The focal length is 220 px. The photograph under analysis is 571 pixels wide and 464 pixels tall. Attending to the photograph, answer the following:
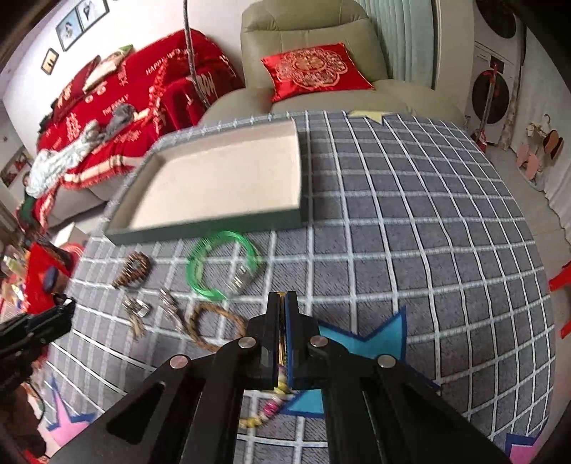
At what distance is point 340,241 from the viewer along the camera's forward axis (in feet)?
0.710

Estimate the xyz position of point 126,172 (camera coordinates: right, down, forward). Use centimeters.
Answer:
(-84.4, -39.4, 94.7)

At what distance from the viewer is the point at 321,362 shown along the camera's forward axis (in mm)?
71

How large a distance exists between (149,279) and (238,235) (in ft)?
0.413

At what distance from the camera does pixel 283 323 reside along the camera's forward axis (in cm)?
10.4

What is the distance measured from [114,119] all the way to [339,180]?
5.390 feet

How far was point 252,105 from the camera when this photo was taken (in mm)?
671

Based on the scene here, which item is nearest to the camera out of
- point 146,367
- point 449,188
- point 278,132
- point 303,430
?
point 303,430

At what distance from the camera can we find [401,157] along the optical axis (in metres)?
0.277

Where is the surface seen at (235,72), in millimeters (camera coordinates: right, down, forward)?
(-312, -1201, 1169)

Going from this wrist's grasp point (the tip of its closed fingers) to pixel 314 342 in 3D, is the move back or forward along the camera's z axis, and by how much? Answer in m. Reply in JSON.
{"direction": "back", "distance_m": 0.051}

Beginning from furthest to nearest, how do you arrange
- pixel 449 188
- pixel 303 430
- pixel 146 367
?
pixel 449 188 → pixel 146 367 → pixel 303 430

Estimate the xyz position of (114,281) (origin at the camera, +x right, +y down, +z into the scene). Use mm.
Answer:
(-213, 48, 223)

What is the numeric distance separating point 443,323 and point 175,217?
337 millimetres

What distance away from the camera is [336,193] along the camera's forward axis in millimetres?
254

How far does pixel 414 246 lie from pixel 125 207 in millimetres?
414

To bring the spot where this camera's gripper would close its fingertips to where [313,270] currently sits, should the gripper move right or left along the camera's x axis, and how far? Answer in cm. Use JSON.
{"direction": "right", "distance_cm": 3.0}

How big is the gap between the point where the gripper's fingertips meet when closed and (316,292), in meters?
0.070

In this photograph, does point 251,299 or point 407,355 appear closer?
point 407,355

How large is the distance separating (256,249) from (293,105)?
66.7cm

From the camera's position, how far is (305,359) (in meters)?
0.072

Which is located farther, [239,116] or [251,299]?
[239,116]

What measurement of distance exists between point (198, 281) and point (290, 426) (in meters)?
0.166

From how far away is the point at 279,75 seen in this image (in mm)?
734

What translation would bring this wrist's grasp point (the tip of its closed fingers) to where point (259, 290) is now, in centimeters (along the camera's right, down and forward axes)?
(-2.0, 0.7, 7.3)

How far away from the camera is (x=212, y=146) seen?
36.2cm
